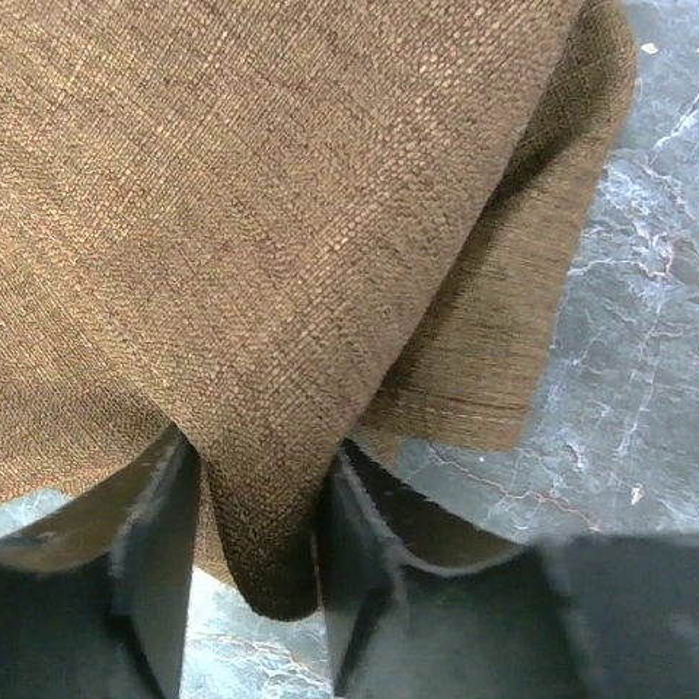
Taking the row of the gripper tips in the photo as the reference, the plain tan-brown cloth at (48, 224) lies above it.
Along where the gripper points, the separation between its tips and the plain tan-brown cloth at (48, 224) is 1.8 cm.
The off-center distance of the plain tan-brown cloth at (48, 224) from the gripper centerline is 4.1 cm to the left.
